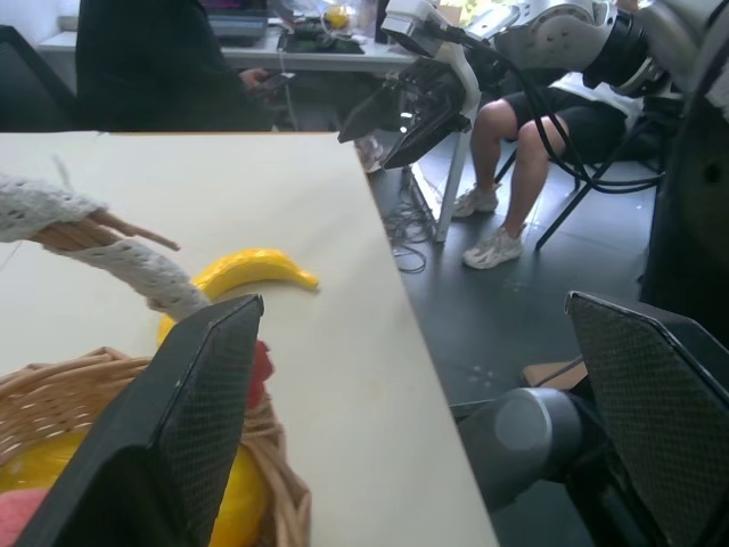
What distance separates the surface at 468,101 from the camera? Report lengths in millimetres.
369
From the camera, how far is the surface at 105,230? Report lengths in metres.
0.115
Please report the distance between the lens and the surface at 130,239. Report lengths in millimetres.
123
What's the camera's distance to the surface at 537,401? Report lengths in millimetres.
438
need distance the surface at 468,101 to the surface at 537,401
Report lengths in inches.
11.4
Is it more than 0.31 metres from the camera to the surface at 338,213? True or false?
True
